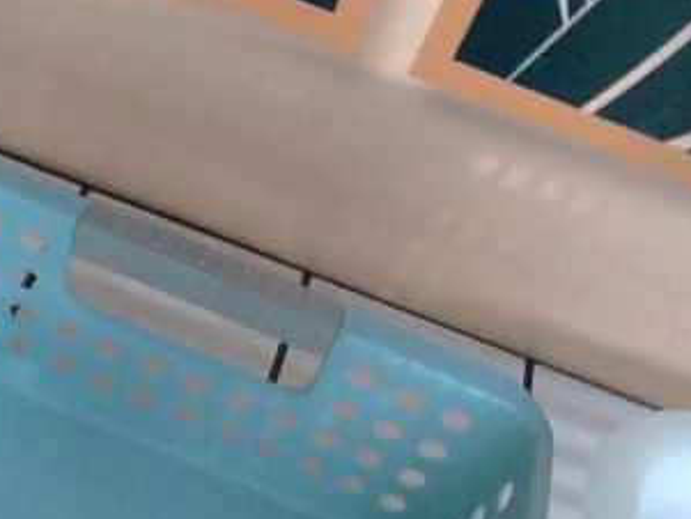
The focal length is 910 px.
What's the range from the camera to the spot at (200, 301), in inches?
It's roughly 10 inches from the lens.
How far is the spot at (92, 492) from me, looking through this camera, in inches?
It's roughly 11 inches from the lens.
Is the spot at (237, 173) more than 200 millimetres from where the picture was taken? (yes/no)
yes
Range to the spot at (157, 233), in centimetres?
26 centimetres from the camera.
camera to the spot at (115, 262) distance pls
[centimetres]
Close to 25 centimetres.
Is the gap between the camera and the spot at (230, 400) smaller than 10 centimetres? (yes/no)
no
